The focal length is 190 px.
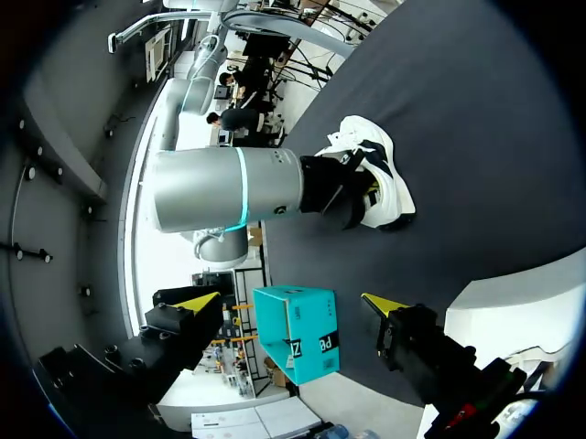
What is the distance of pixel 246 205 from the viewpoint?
20.8 cm

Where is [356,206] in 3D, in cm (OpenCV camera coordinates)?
(8.8, -2.4, 25.1)

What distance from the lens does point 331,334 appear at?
0.51 meters

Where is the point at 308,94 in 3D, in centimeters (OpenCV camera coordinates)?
(22.2, -170.9, 213.2)

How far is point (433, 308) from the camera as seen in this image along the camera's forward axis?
10.29 inches

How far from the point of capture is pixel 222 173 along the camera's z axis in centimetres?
18.8

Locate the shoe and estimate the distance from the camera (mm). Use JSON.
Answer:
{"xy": [380, 173], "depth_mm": 316}

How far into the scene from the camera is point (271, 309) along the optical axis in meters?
0.85

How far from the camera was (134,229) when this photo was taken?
8.374ft

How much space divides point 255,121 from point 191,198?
9.871 ft

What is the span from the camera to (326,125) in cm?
57.0

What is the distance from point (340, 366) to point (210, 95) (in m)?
0.96

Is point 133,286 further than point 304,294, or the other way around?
point 133,286

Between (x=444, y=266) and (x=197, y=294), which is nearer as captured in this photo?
(x=444, y=266)

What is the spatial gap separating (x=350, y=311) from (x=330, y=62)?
2313 mm

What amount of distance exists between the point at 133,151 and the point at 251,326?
3789 mm

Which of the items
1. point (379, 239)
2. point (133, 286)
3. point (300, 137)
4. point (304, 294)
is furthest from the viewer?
point (133, 286)

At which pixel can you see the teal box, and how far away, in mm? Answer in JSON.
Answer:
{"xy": [298, 334], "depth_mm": 467}

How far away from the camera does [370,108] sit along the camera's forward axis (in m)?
0.39
